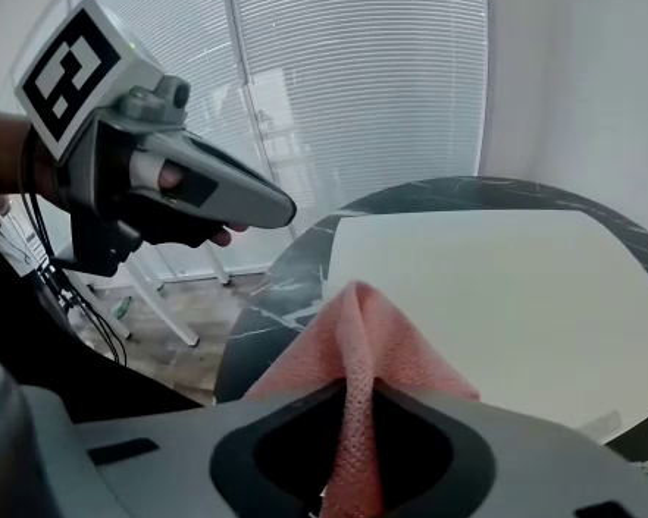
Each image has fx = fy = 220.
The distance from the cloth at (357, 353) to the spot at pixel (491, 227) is 0.196 m.
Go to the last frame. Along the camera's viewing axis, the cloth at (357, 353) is 0.104 m out.
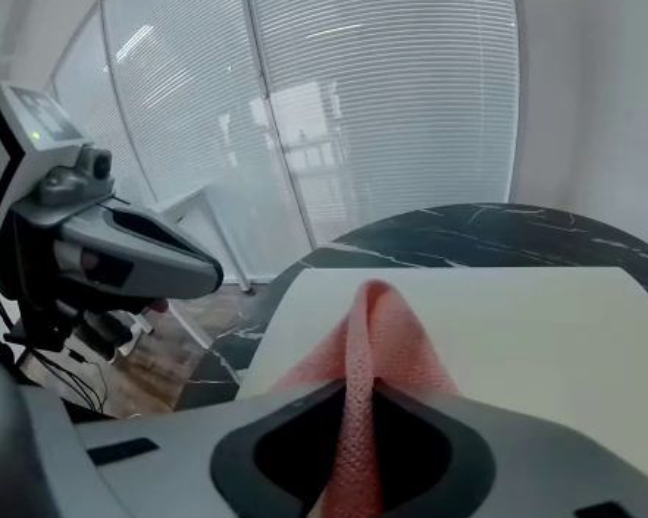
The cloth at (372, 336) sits 0.115 m from the camera.
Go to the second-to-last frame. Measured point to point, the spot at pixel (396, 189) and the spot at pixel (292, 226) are 0.941 m apart.
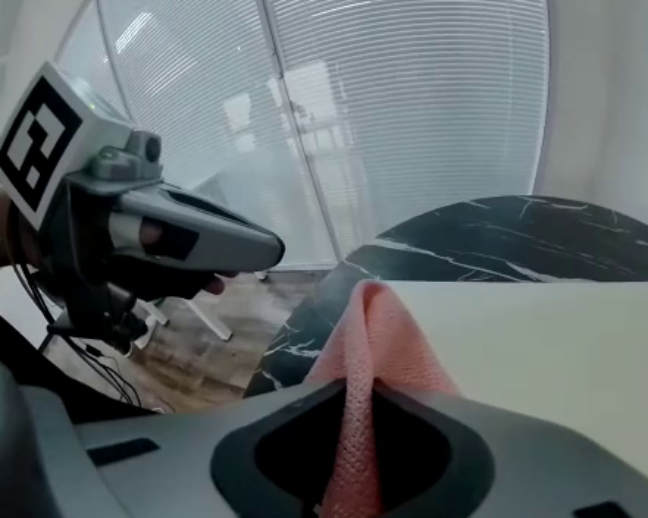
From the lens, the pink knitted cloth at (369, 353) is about 0.103 m away.
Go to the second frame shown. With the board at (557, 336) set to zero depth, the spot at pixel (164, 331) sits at 1.374 m.
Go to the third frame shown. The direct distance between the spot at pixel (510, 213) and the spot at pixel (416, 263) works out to 0.213 m.
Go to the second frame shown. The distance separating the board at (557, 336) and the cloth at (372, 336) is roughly 0.126 m.
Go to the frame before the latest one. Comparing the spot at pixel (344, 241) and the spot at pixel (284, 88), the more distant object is the spot at pixel (284, 88).
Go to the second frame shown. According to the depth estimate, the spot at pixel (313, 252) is 0.374 m from the camera.
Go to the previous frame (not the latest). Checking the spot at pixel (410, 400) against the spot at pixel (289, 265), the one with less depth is the spot at pixel (410, 400).
